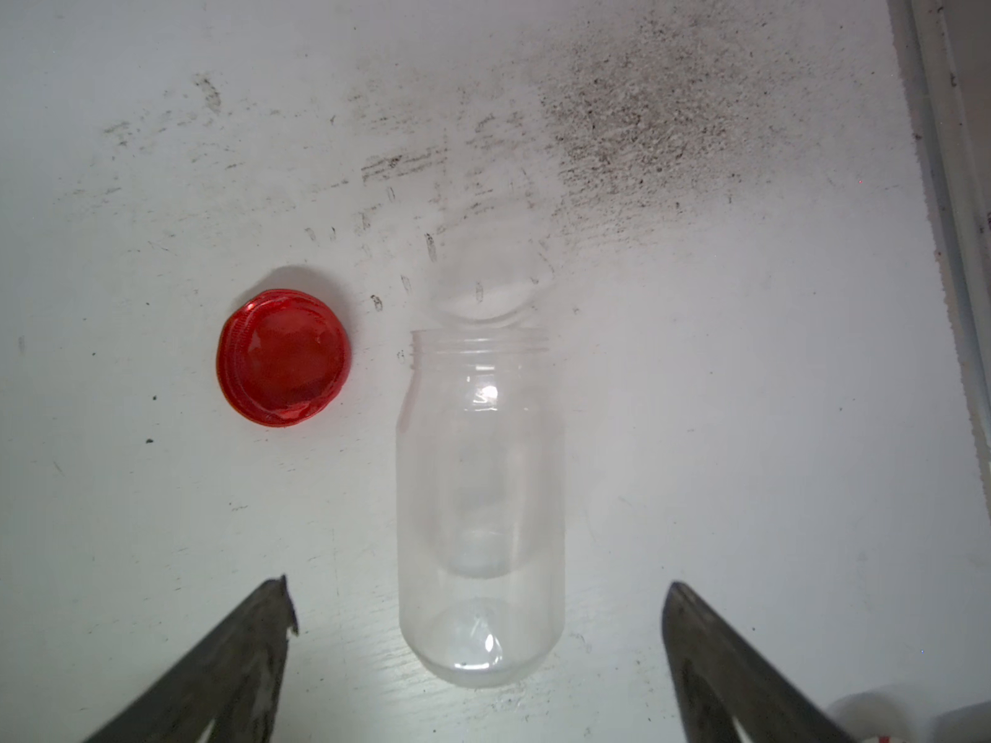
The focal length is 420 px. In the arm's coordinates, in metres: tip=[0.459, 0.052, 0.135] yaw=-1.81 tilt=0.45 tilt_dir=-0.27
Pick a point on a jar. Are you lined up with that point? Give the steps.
Jar: at (479, 452)
Where the gripper would land: (471, 466)
Error right in the picture: about 0.004 m
Error up in the picture: about 0.006 m
Picture right, in the arm's axes = (cos(yaw), sin(yaw)) = (cos(-1.81), sin(-1.81)) = (-0.237, -0.972)
Picture up, in the arm's axes = (-sin(yaw), cos(yaw)) = (0.972, -0.237)
Move = error right * picture right + error up * picture up = 0.004 * (-0.237, -0.972) + 0.006 * (0.972, -0.237) = (0.005, -0.005) m
Target = tip + move = (0.459, 0.052) + (0.005, -0.005) = (0.464, 0.047) m
Length of the move = sqrt(0.005^2 + (-0.005)^2) = 0.007 m
Lined up (within 0.02 m)? 0.007 < 0.02, so yes
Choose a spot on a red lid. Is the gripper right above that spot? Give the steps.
Red lid: at (285, 354)
Where the gripper would land: (471, 466)
Error right in the picture: about -0.098 m
Error up in the picture: about 0.054 m
Picture right, in the arm's axes = (cos(yaw), sin(yaw)) = (cos(-1.81), sin(-1.81)) = (-0.237, -0.972)
Picture up, in the arm's axes = (-sin(yaw), cos(yaw)) = (0.972, -0.237)
Move = error right * picture right + error up * picture up = -0.098 * (-0.237, -0.972) + 0.054 * (0.972, -0.237) = (0.076, 0.082) m
Target = tip + move = (0.459, 0.052) + (0.076, 0.082) = (0.535, 0.134) m
Length of the move = sqrt(0.076^2 + 0.082^2) = 0.112 m
Lined up (within 0.02 m)? 0.112 >= 0.02, so no
